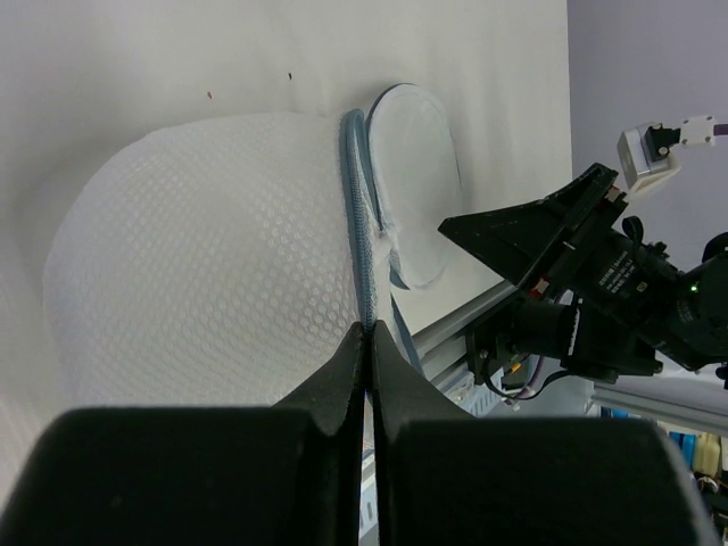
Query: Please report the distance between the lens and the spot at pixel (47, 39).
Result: 7.6 in
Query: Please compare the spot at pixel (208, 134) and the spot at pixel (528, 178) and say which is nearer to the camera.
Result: the spot at pixel (208, 134)
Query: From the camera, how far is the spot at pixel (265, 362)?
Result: 5.8 in
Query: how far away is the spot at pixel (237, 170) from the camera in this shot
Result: 6.3 in
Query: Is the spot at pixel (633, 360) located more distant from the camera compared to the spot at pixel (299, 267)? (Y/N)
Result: Y
